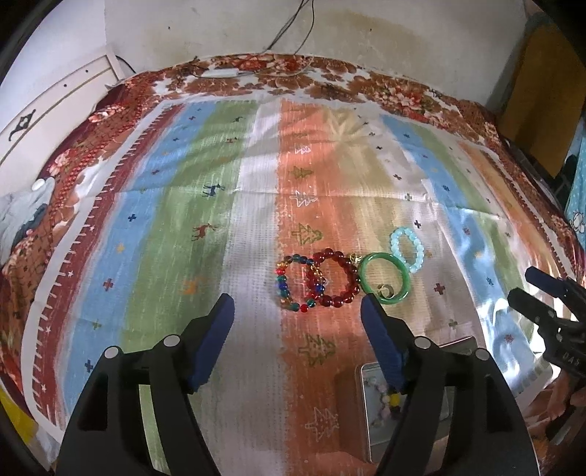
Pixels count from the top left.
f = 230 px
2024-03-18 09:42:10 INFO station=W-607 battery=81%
Prompt: Depth of the floral bedspread seen at (329, 76) from the viewer?
Response: approximately 0.696 metres

Prompt: How far away does the open metal tin seen at (370, 413) sit from the point where this was shot?
Response: approximately 0.125 metres

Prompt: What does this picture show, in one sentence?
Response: It shows bracelets and an open metal container on a colourful striped bed cover, with black gripper fingers in the foreground.

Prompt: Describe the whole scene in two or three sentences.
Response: A striped, patterned cloth is spread over a bed, with several bracelets lying near its middle. An open metal container with some beaded items inside sits closer to the camera. Black gripper fingers reach in from the bottom of the view, and another black gripper is visible at the right.

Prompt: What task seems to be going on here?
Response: Putting bracelets into a metal container

Prompt: Of the surface at (342, 114) and the surface at (133, 177), which has the smaller depth?
Response: the surface at (133, 177)

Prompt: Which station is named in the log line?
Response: The station is W-607.

